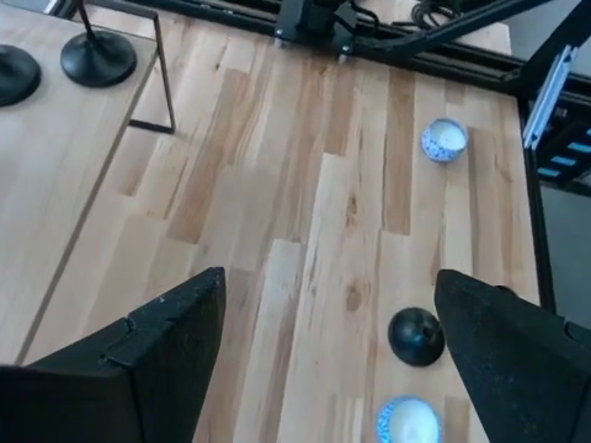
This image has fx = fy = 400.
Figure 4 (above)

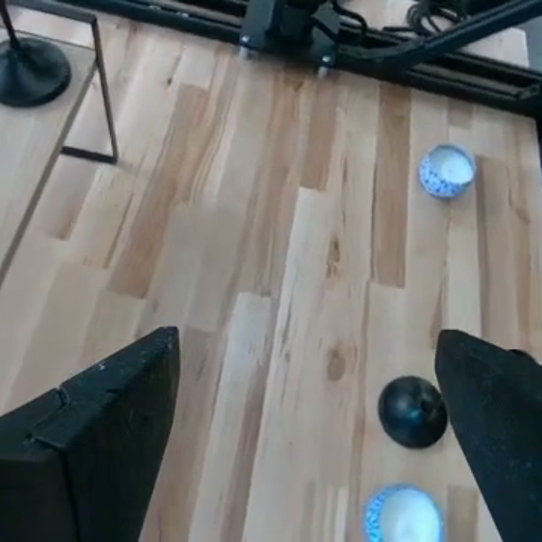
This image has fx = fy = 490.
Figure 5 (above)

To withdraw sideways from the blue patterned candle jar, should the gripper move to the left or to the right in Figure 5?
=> left
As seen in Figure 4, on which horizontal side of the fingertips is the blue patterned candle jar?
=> right
